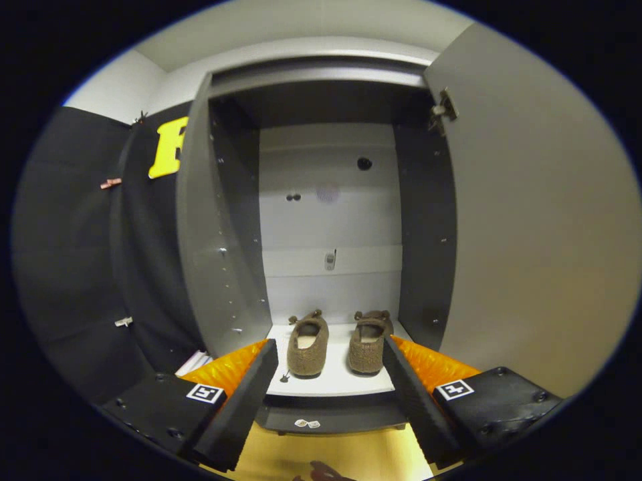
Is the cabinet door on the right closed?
No, it is open.

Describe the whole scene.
An open grey cabinet with a pale back panel stands in the middle of the view, with a pair of brown shoes on its white bottom shelf. Black fabric with a yellow letter on it hangs to the left. Two gripper fingers with orange parts and square black-and-white markers reach in from the bottom.

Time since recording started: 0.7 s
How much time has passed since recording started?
0.7 seconds have passed since recording started.

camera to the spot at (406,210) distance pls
46cm

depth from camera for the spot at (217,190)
33cm

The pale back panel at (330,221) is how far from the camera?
52cm

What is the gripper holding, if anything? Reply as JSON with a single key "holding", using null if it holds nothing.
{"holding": null}

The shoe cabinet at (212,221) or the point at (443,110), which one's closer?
The point at (443,110)

